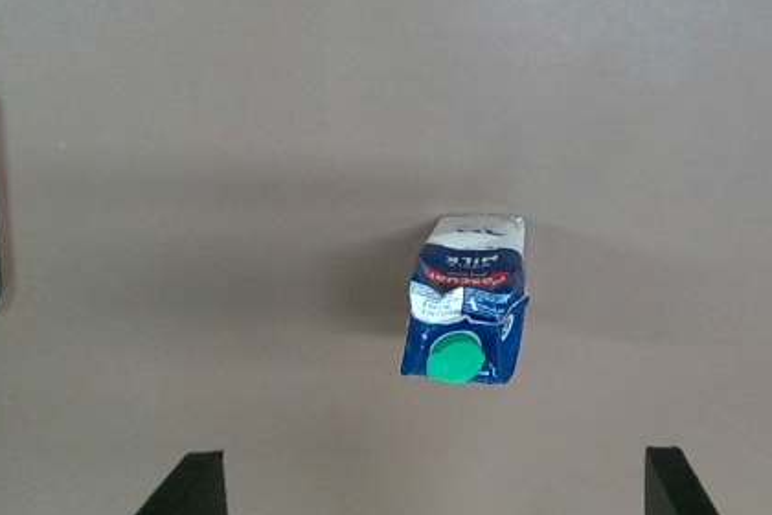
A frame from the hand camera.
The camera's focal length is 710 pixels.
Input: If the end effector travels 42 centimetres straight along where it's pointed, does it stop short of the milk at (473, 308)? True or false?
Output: False.
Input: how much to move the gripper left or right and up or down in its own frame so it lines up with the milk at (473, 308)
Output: 0.8 centimetres to the right, then 3.4 centimetres down.
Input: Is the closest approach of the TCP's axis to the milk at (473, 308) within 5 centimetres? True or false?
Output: True.
